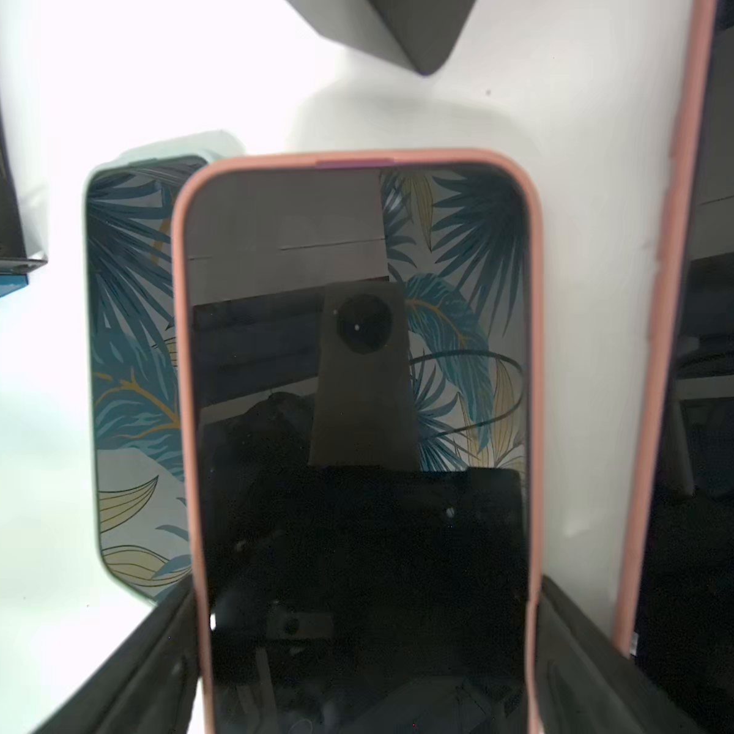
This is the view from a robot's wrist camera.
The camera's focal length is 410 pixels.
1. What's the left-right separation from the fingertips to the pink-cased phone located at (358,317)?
0.002 m to the left
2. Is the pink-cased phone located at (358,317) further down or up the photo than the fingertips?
up
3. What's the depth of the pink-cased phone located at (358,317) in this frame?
roughly 0.085 m
